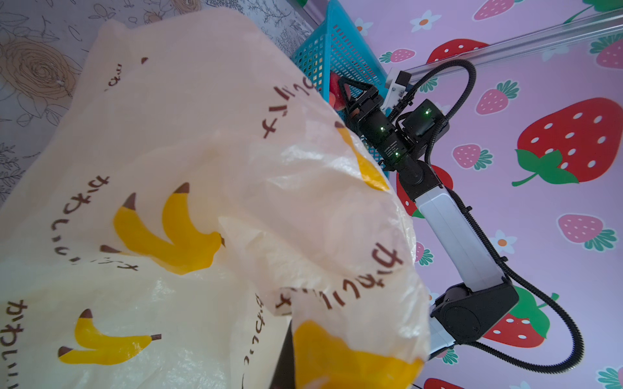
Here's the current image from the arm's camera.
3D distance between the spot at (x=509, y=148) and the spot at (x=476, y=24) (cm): 30.4
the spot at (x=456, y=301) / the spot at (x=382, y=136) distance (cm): 31.3
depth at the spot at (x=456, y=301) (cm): 37.2
